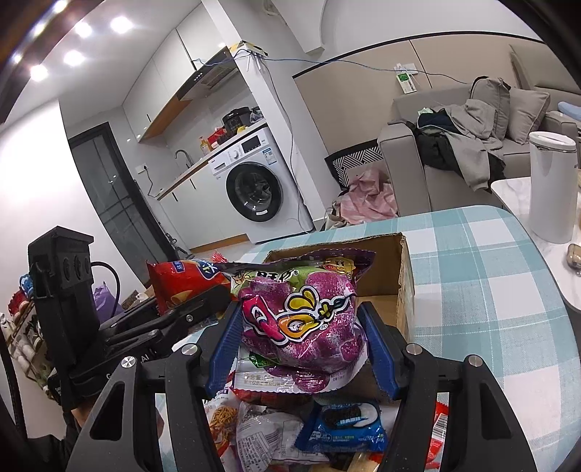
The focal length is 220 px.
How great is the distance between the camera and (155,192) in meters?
2.744

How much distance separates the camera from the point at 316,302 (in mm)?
110

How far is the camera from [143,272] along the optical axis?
98.90 inches

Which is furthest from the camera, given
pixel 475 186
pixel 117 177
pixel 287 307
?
pixel 117 177

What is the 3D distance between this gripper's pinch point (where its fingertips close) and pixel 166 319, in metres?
0.096

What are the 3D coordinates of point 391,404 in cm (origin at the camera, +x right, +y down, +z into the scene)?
(9.7, 16.3, 18.3)

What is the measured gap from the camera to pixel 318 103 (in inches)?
77.34

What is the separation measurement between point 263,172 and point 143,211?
7.039ft

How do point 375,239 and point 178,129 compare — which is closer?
point 375,239

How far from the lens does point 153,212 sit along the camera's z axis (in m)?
2.725

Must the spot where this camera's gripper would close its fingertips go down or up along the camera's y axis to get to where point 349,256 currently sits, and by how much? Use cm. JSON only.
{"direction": "up", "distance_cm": 3.3}

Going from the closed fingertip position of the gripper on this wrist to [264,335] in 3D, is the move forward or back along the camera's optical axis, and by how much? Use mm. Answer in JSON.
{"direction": "back", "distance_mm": 22}

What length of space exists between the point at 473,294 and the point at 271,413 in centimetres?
30.4

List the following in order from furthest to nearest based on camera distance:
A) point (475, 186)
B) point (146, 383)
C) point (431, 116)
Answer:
1. point (431, 116)
2. point (475, 186)
3. point (146, 383)

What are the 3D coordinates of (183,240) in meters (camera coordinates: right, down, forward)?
(-1.811, -0.177, 3.082)

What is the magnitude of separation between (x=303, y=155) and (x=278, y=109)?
42.4cm

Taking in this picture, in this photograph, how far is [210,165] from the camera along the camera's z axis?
1.876 metres

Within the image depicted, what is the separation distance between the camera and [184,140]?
2.755 m

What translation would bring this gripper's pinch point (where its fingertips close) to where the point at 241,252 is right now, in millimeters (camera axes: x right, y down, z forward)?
(-635, -27, 2192)

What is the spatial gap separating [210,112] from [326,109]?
1.591 meters

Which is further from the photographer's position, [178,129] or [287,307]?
[178,129]

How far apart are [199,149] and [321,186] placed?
211.0 centimetres

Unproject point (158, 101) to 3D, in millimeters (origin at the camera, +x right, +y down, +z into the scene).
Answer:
(-1819, -1910, 1917)

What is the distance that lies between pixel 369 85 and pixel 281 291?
7.895 ft

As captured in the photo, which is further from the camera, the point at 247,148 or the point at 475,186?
the point at 247,148

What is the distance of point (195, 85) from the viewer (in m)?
1.758

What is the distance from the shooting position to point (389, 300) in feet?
1.025
